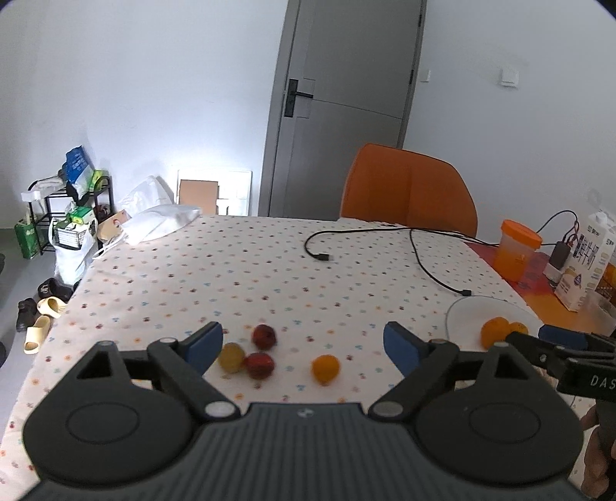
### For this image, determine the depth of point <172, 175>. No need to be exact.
~1.58 m

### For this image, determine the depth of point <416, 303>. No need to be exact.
~0.37 m

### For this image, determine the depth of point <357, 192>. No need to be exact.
~0.73 m

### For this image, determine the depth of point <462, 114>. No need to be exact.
~1.15 m

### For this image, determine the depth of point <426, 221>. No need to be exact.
~0.84 m

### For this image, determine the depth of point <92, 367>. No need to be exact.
~0.07 m

